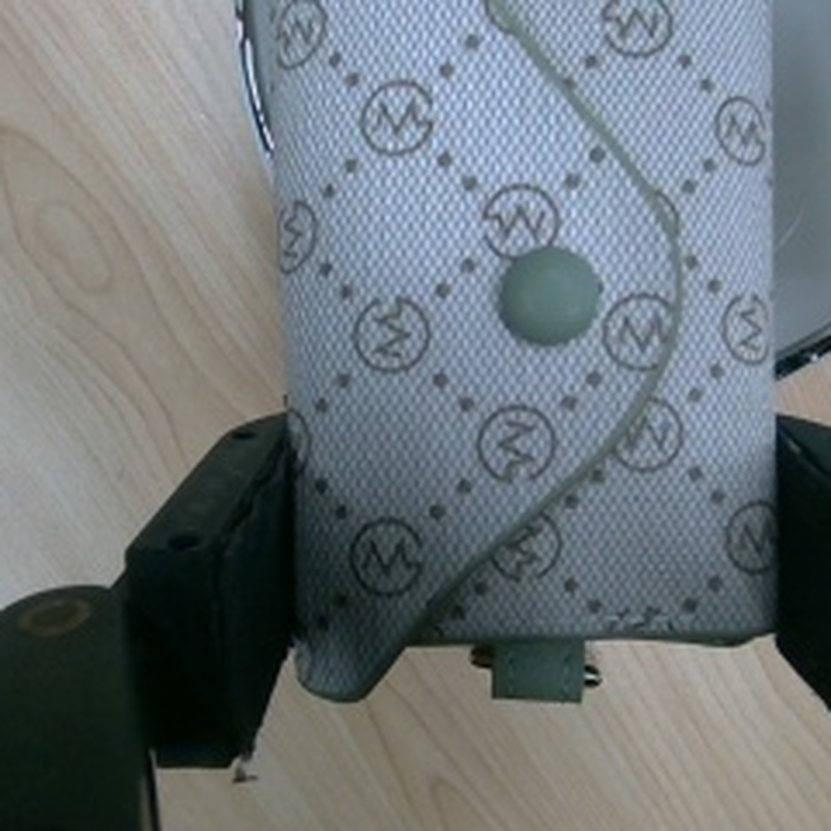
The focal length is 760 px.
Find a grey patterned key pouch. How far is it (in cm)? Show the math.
Location: (524, 140)
Endpoints: (287, 349), (769, 345)
Apparent size = sqrt((769 - 287)^2 + (349 - 345)^2) = 482 px
Real size ≈ 5.4 cm
Depth = focal length * real size / apparent size = 760 * 5.4 / 482 = 8.5 cm
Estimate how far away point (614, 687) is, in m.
0.24
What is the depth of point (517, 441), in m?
0.08
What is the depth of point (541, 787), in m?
0.24
